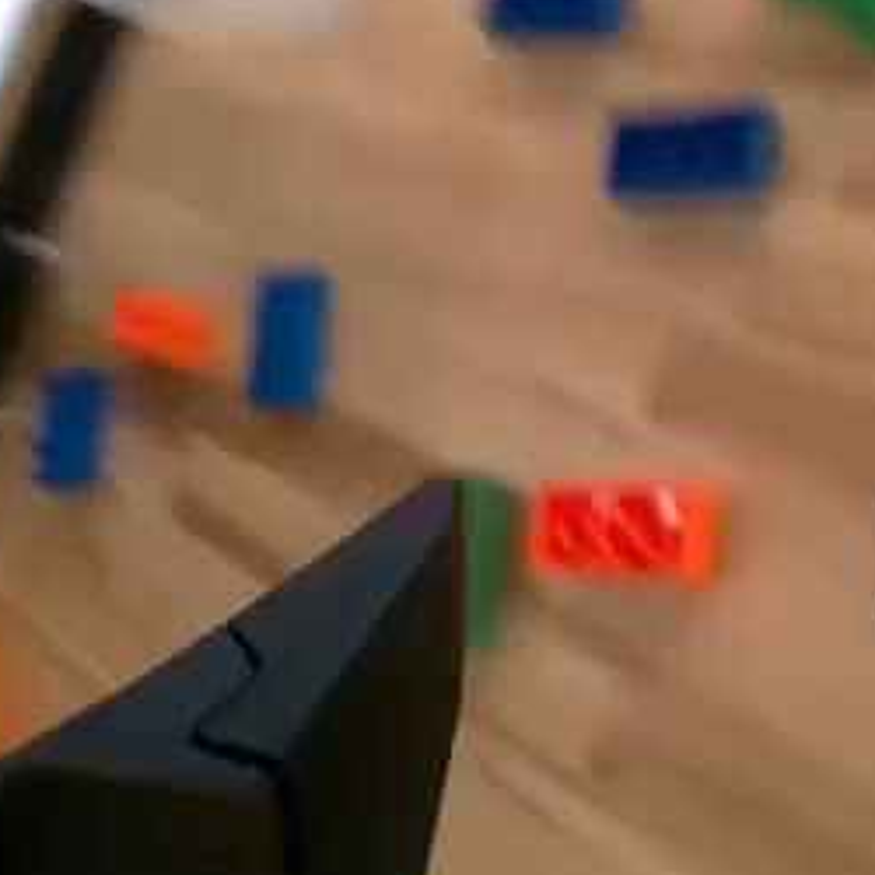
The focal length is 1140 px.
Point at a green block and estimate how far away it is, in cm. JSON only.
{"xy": [488, 502], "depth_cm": 44.5}
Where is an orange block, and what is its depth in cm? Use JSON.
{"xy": [614, 530], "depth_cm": 39.6}
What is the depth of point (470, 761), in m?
0.421
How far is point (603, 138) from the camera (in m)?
0.464
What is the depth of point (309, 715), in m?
0.064
